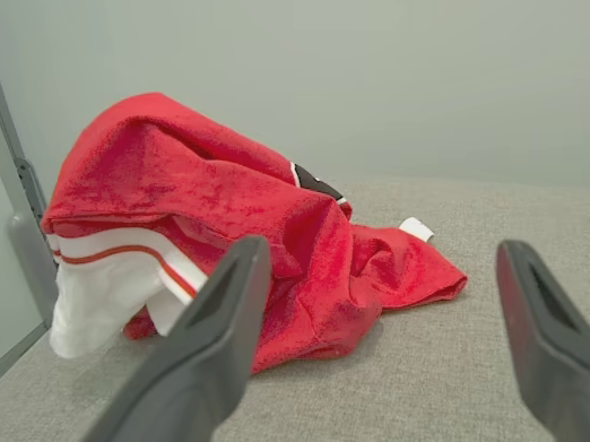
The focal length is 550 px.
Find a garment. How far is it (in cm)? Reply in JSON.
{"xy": [171, 187], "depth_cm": 24.3}
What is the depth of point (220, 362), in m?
0.080
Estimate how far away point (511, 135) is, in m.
0.766
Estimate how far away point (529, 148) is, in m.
0.771
